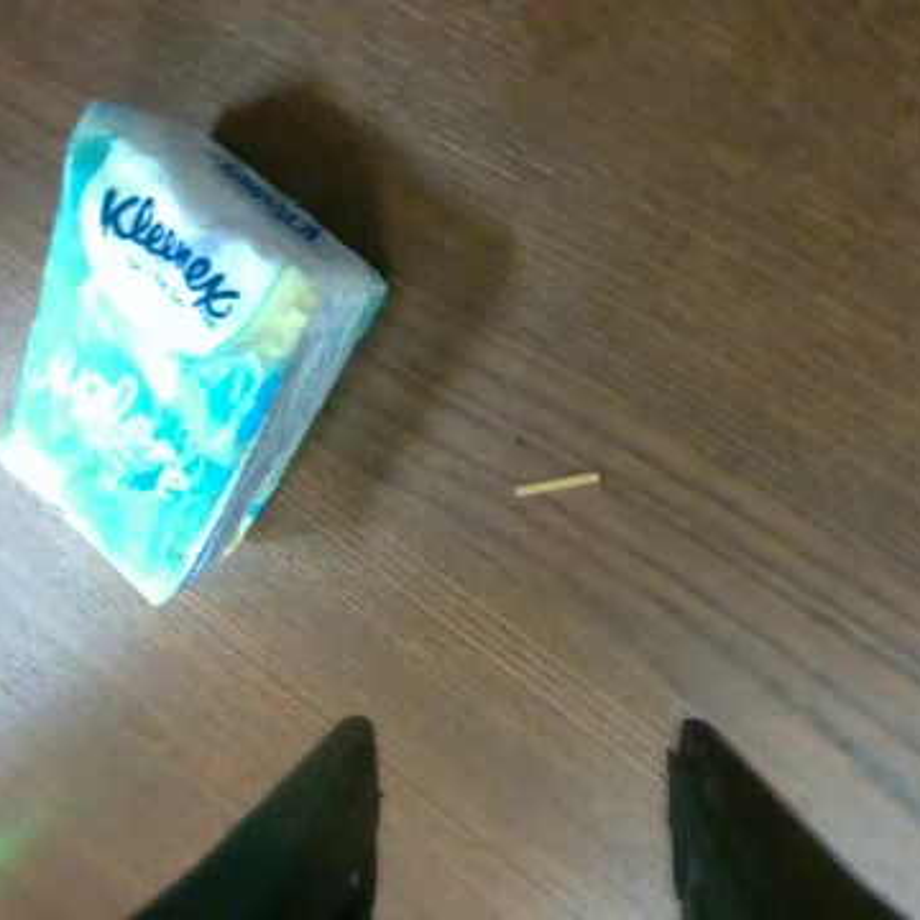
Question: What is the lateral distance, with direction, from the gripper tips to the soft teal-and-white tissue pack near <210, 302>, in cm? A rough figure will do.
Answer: Lining my fingers up with the soft teal-and-white tissue pack near <210, 302> takes a sideways move of 5 cm to the left.

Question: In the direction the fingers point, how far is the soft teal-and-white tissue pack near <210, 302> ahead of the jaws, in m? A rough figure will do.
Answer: In the gripper's forward direction, the gap from the tips to the soft teal-and-white tissue pack near <210, 302> measures 0.05 m.

